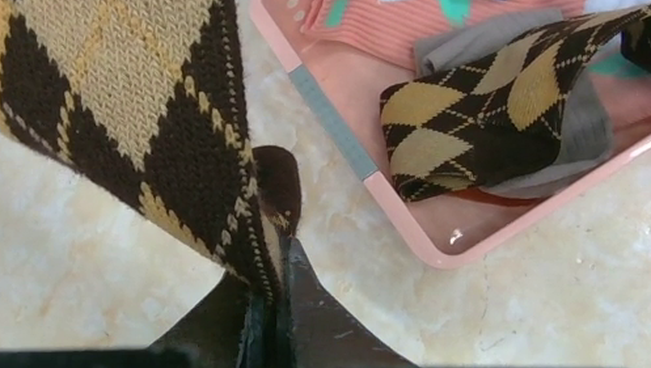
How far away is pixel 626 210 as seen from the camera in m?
0.354

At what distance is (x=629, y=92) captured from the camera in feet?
1.112

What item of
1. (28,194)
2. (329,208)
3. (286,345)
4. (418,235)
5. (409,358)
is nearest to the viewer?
(286,345)

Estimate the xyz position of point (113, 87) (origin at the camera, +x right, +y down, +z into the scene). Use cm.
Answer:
(-3.2, -1.5, 8.3)

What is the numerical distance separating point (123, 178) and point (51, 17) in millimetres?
27

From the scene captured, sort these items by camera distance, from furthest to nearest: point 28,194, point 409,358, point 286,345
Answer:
point 28,194
point 409,358
point 286,345

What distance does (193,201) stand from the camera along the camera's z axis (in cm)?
8.8

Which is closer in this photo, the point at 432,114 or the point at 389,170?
the point at 432,114

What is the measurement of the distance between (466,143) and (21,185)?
0.356 meters

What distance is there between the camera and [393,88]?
1.199 ft

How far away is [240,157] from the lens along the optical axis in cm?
8.1

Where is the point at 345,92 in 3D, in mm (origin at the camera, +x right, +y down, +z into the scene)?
(13, -65, 404)

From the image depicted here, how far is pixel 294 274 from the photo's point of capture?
0.114 metres

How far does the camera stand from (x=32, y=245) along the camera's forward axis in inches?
17.10

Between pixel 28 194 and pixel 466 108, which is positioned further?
pixel 28 194

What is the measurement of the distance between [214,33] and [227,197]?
0.083 ft

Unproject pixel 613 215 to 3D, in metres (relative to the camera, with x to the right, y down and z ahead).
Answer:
(0.171, 0.019, 0.355)

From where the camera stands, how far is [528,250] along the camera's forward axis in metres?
0.359

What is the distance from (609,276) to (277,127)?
0.233 metres

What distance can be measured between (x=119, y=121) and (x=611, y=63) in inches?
13.14

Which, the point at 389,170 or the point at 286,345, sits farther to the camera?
the point at 389,170

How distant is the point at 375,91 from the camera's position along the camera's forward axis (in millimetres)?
400

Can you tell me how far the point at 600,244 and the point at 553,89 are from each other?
0.346ft
